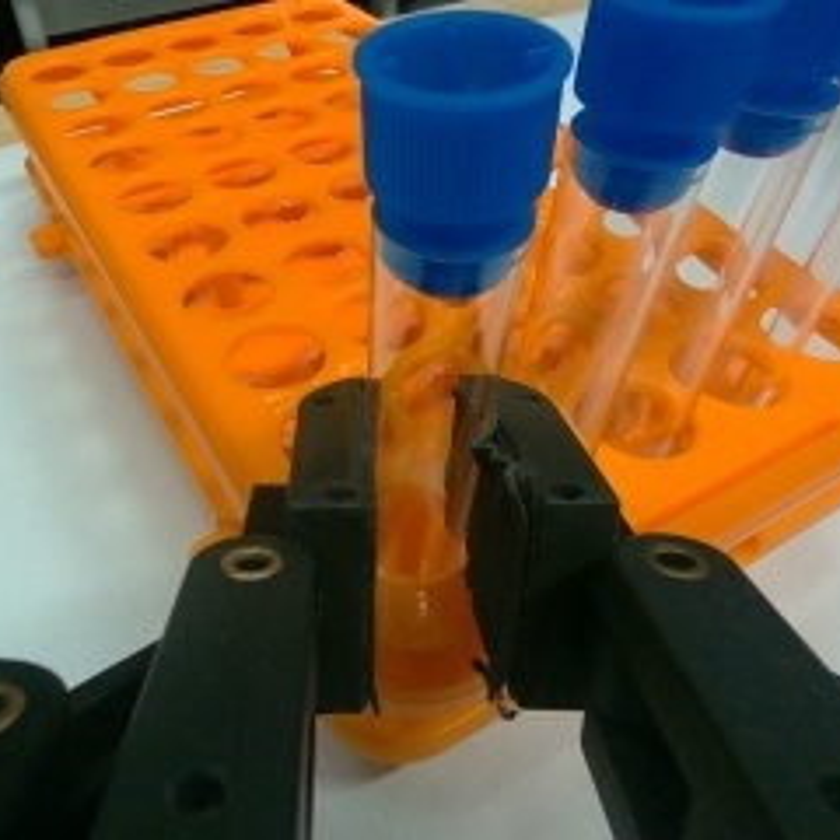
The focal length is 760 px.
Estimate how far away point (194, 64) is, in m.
0.24
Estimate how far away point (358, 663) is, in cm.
8.3
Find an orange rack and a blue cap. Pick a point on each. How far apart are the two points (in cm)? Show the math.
Orange rack: at (183, 117), depth ≈ 21.2 cm
Blue cap: at (463, 71), depth ≈ 6.5 cm
Gap in the image plane ≈ 7.8 cm
Depth gap = 21.2 - 6.5 = 14.7 cm
Distance = √(gap in the image plane² + depth gap²) = √(7.8² + 14.7²) = 16.6 cm
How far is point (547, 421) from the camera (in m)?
0.09
